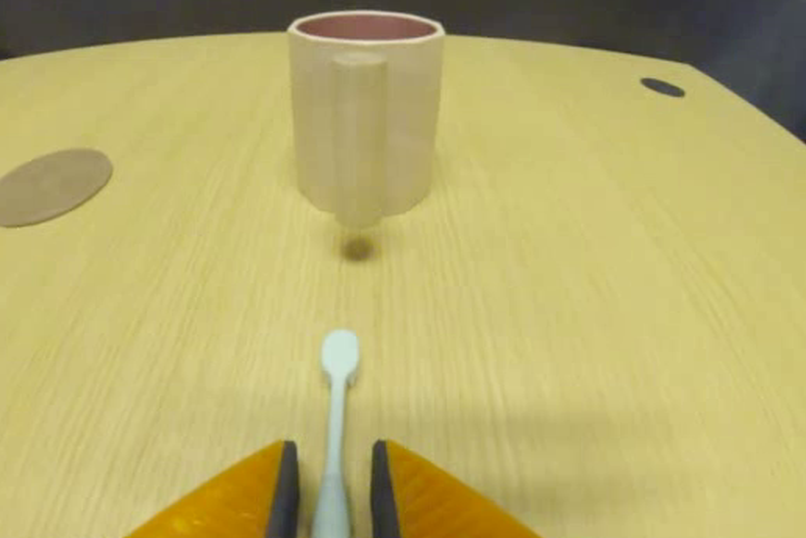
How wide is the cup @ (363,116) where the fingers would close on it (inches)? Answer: 2.6in
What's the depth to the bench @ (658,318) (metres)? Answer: 0.185m
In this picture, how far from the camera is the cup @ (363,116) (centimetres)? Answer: 18.0cm
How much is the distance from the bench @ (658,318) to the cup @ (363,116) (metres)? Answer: 0.160m
